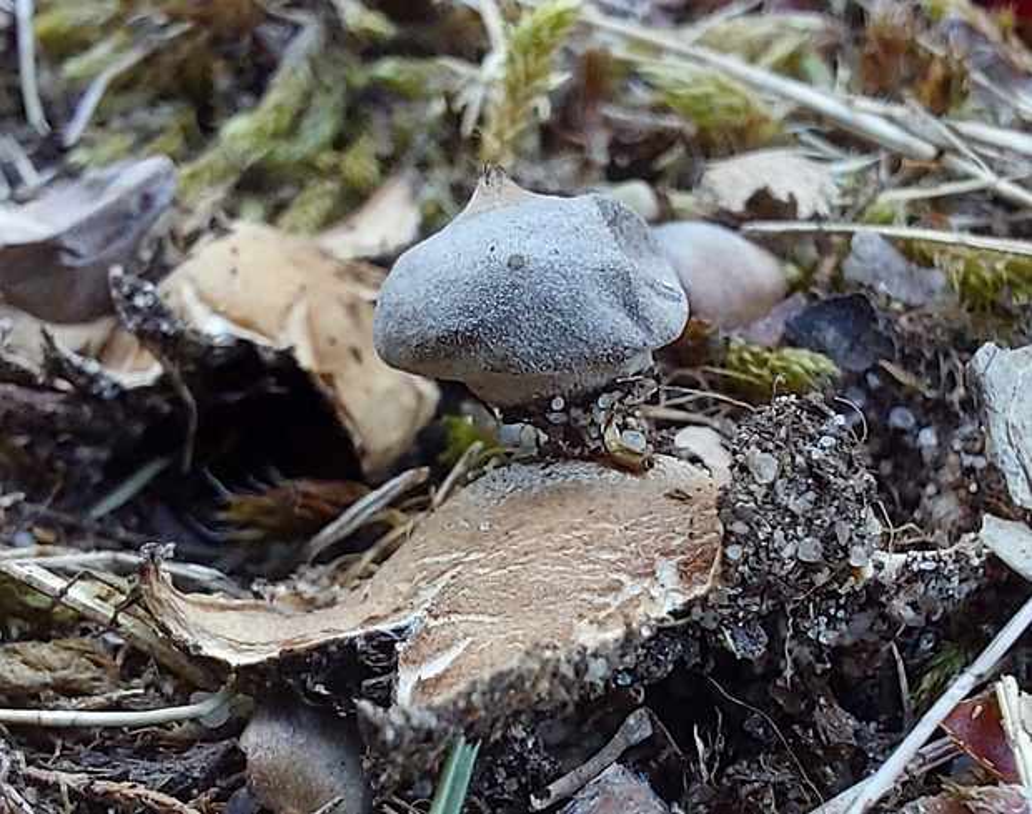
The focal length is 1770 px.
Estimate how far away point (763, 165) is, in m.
0.080
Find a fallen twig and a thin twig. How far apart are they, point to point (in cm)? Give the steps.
Fallen twig: pixel (362, 511), depth ≈ 6.7 cm
Thin twig: pixel (779, 87), depth ≈ 8.7 cm
Offset in the image plane ≈ 2.7 cm
Depth offset = 8.7 - 6.7 = 2.0 cm
Total distance = √(offset in the image plane² + depth offset²) = √(2.7² + 2.0²) = 3.4 cm
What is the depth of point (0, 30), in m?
0.094
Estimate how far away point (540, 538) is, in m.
0.055
